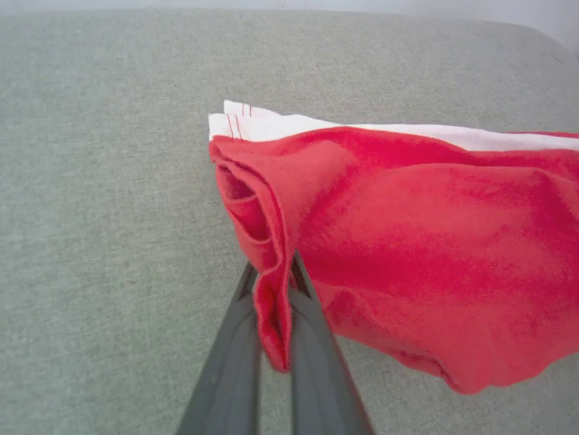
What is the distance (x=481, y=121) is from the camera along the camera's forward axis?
10.58 inches

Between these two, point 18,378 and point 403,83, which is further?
point 403,83

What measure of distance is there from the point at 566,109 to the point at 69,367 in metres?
0.497

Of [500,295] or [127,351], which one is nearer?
[127,351]

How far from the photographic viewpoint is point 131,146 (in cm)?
17.6

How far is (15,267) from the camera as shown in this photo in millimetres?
135

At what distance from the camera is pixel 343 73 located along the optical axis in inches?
10.03

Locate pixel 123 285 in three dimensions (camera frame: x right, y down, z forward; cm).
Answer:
(-7.9, 3.3, 14.1)

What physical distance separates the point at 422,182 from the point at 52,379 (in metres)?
0.214

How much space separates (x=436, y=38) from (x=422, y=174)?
0.811 ft

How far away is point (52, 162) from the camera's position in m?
0.161

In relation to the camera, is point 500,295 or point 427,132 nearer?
point 500,295

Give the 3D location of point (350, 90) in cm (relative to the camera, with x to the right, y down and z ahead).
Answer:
(5.0, -10.5, 24.4)

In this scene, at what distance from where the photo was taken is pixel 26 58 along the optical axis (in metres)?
0.195

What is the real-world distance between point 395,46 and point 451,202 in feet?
0.663

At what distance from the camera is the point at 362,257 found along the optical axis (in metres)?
0.157

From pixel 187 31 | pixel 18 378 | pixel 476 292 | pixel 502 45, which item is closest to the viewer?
pixel 18 378

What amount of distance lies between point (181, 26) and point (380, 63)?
18.1 cm

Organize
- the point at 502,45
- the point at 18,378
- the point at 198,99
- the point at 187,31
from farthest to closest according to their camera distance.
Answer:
1. the point at 502,45
2. the point at 187,31
3. the point at 198,99
4. the point at 18,378

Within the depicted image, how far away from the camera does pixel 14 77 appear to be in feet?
0.605

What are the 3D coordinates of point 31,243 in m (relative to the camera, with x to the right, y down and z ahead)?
(-0.126, 0.013, 0.141)

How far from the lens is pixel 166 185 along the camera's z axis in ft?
0.552

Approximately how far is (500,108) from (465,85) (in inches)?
1.63
